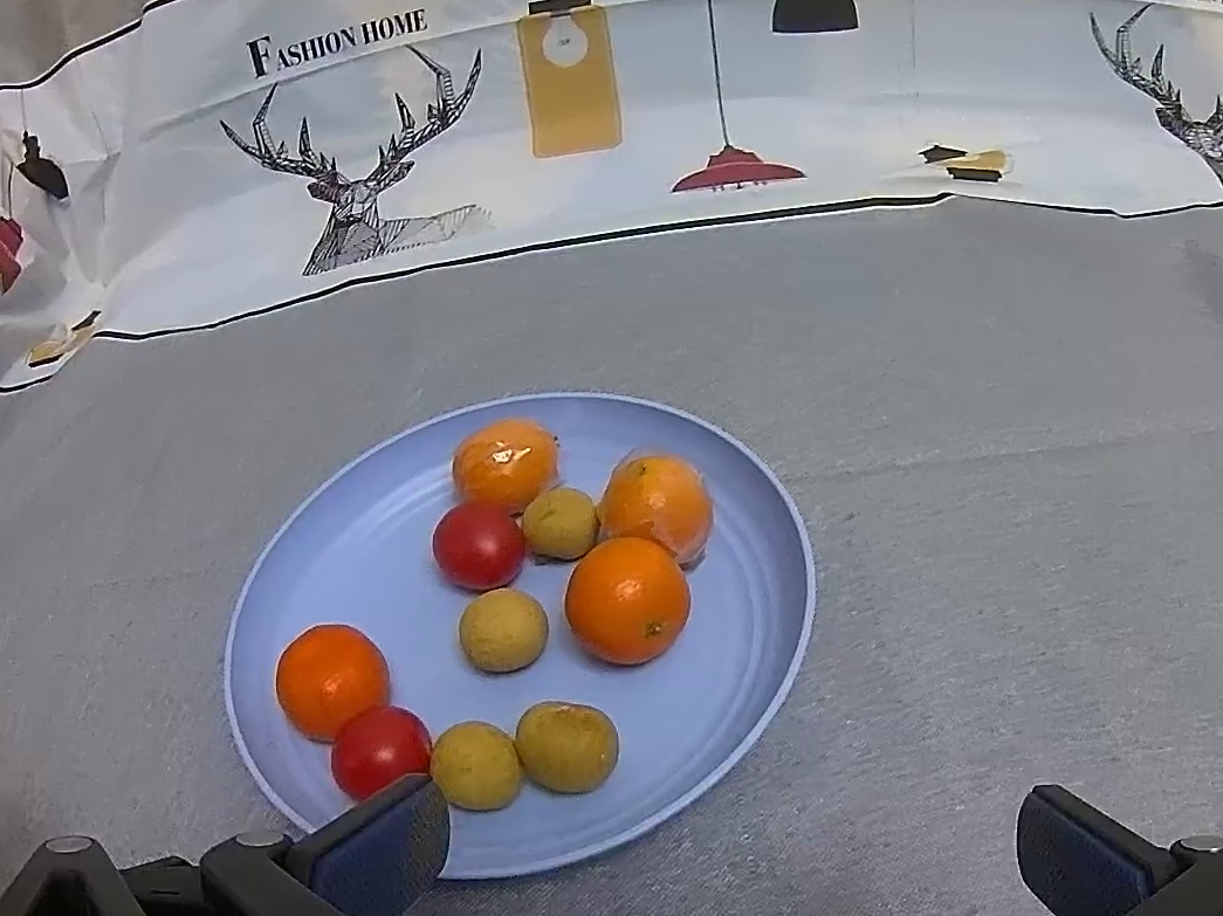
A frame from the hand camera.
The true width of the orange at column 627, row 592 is 0.037m.
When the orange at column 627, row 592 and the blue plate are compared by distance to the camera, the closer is the orange.
